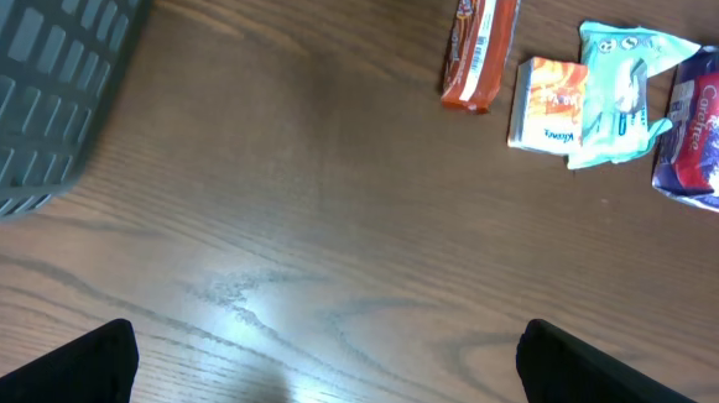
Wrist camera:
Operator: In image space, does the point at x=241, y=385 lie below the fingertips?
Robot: Yes.
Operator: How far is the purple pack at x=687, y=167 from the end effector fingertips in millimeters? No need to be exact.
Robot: 379 millimetres.
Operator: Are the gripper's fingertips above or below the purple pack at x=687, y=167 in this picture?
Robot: Below.
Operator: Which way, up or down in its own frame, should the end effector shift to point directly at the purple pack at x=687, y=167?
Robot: Down.
